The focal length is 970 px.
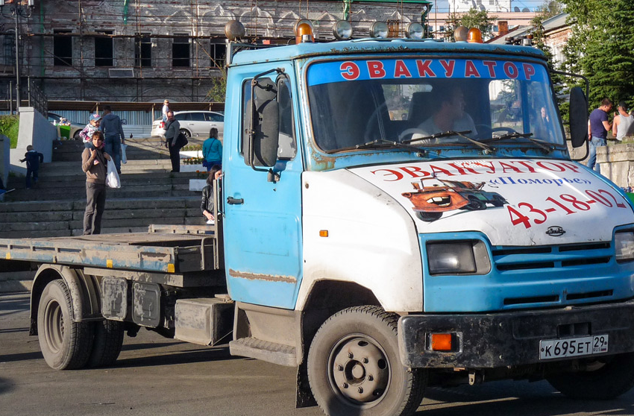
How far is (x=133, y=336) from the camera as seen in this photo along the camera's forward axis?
29.3ft

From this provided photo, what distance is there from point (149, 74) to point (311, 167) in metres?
45.0

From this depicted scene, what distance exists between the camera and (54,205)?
63.5 ft

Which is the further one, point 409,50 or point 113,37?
point 113,37

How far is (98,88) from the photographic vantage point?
49.5 meters

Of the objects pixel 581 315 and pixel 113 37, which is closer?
pixel 581 315

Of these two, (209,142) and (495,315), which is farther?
(209,142)

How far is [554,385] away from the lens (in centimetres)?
725

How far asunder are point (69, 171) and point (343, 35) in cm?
1892

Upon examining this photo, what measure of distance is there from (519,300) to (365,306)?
3.13 feet

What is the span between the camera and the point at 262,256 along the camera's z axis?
6.78m

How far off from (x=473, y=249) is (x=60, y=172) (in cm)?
2068

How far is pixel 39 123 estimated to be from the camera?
1024 inches

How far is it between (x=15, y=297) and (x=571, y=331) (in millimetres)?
11026

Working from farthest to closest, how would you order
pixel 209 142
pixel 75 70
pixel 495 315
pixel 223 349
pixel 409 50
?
1. pixel 75 70
2. pixel 209 142
3. pixel 223 349
4. pixel 409 50
5. pixel 495 315

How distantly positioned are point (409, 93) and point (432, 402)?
2.28 meters

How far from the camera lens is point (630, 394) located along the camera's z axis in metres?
7.13

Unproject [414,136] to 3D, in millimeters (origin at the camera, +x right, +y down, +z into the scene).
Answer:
(658, -486, 6527)

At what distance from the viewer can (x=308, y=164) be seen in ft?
21.1

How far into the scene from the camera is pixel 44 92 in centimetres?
4870

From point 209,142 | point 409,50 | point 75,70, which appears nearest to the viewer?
point 409,50

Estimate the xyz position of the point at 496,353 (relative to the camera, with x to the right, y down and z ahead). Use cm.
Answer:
(105, 84, 566)

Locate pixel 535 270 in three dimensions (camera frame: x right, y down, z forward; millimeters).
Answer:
(1305, 372, 5792)
